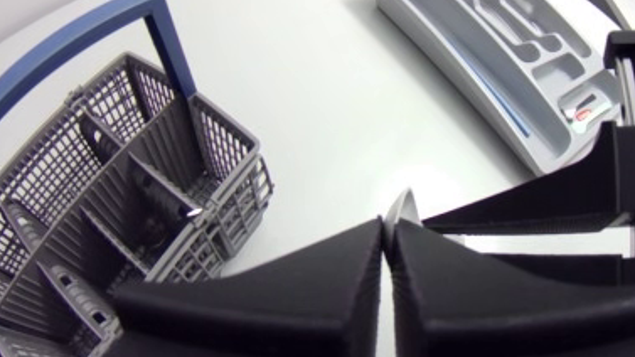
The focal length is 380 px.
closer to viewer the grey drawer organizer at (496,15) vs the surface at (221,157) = The surface at (221,157).
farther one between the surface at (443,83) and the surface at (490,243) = The surface at (443,83).
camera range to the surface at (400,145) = 39.2 cm.
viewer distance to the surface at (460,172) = 38.2 cm.
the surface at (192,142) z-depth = 29.7 cm.
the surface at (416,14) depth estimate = 42.0 cm.
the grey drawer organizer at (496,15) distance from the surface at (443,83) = 20.6 cm.
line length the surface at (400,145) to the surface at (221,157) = 19.0 cm.
